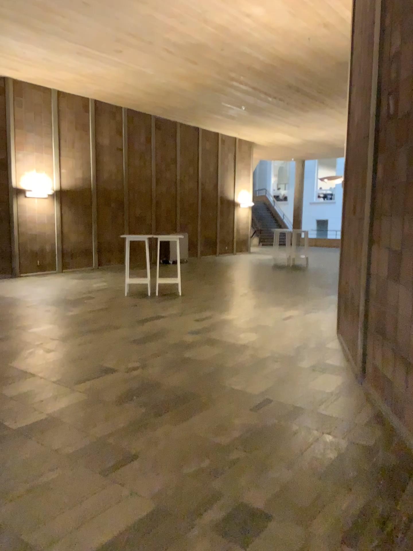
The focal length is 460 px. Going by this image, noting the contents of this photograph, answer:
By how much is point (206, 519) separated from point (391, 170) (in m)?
2.95

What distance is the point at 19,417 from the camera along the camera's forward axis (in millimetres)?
3506

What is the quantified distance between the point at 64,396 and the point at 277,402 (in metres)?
1.80

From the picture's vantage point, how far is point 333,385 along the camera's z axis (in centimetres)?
428

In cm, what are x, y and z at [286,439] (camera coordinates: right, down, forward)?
(55, 116, 325)

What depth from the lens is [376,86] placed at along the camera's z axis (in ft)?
12.0

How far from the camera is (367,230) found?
4.00m

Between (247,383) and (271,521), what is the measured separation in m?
1.96

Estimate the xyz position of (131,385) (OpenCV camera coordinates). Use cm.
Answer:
(-69, 101, 420)

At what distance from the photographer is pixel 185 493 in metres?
2.59

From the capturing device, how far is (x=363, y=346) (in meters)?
4.32

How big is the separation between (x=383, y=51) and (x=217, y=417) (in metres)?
3.12

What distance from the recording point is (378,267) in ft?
12.9

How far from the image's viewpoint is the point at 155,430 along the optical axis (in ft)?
11.0

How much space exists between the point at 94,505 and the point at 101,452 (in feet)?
1.83

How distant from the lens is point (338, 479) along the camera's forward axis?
275cm

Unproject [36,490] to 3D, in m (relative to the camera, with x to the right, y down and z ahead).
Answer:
(-0.97, 1.22, 2.61)

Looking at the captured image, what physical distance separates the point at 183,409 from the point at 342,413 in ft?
4.18
